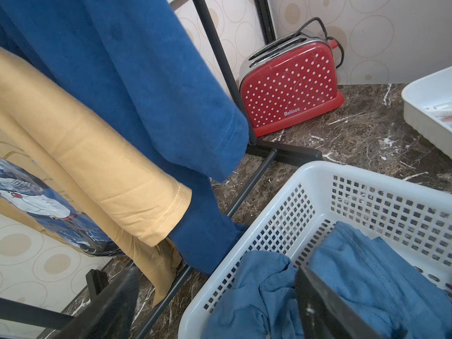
<question>How far is the white tray at [435, 226] laterally from where the fingertips are? Report lengths in centimetres.</question>
<answer>right 27.2</answer>
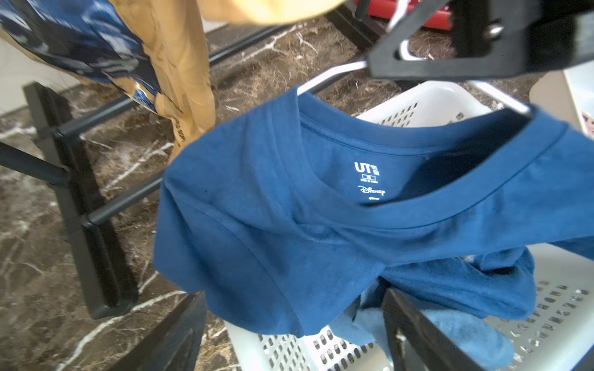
<question>How far is the basket at [535, 333] laterally from where the fingertips are? Report lengths in centimetres.</question>
<answer>right 21.6</answer>
